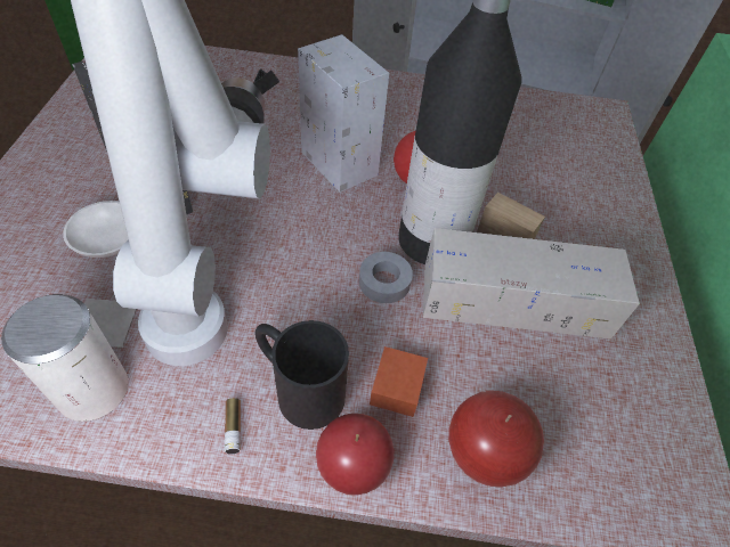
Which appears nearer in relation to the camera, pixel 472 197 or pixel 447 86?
pixel 447 86

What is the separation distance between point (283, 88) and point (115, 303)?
44.1 cm

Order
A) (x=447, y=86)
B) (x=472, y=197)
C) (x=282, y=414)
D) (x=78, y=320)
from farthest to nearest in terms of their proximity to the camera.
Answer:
(x=472, y=197)
(x=282, y=414)
(x=447, y=86)
(x=78, y=320)

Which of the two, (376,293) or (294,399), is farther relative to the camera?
(376,293)

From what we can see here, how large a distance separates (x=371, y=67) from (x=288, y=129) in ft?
0.687

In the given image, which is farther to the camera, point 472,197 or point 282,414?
point 472,197

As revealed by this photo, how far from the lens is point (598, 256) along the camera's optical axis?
1.938ft

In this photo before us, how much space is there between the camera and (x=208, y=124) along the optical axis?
0.426 meters

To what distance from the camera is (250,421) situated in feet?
1.736

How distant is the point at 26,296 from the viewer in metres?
0.599

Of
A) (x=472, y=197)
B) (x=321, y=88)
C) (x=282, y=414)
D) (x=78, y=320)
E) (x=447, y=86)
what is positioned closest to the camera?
(x=78, y=320)

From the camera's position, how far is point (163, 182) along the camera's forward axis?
1.391 feet

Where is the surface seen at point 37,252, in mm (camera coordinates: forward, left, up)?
(636, 380, 24)

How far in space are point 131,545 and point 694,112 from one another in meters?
1.366

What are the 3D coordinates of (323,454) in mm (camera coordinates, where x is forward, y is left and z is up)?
(463, 35, -153)

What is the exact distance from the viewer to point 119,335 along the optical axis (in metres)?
0.574

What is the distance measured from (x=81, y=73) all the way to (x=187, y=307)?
28.2cm

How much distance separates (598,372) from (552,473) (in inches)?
5.13

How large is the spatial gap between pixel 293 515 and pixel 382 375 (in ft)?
2.864

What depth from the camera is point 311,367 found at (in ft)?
1.845

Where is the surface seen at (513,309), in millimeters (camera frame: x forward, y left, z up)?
(585, -159, -38)

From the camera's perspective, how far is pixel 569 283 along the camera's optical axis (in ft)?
1.858

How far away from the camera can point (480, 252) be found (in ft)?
1.917
